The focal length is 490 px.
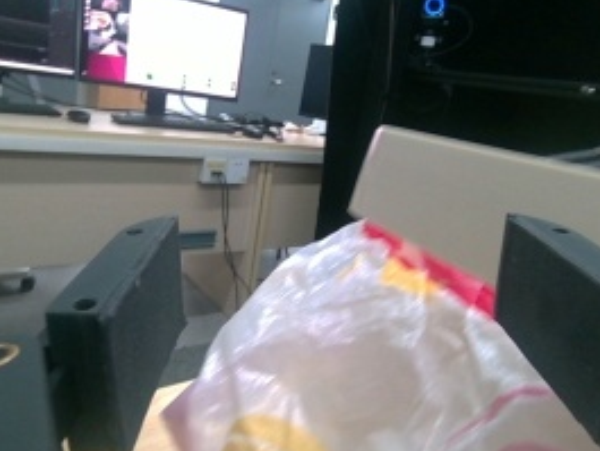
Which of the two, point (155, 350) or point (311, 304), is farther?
point (311, 304)

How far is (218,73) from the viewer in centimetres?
185.8

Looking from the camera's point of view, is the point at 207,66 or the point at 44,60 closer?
the point at 44,60

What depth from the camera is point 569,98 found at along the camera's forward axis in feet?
3.831

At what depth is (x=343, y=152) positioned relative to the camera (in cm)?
156.8

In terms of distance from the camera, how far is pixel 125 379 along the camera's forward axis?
7.2 centimetres

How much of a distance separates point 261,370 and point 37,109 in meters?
1.620

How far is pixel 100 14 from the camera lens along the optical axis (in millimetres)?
1596

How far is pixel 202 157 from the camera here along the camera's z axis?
5.124ft

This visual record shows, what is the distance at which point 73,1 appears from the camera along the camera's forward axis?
1546mm

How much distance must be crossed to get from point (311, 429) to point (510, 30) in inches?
56.98

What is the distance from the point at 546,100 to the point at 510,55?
18.4cm

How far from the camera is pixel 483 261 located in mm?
145

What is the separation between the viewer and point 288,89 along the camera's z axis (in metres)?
5.015

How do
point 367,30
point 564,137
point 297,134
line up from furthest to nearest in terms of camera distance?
point 297,134, point 367,30, point 564,137

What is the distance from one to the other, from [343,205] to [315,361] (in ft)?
4.884

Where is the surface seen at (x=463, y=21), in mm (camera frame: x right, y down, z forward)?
(477, -597, 1438)

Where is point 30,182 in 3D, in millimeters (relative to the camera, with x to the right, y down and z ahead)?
(-732, -117, 1315)

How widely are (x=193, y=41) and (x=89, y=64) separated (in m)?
0.374

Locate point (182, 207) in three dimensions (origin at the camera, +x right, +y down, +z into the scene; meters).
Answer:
(-0.383, -0.059, 1.593)

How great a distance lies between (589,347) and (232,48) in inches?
75.91

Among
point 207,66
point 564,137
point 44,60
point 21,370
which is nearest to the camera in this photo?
point 21,370

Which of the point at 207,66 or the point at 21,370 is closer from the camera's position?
the point at 21,370
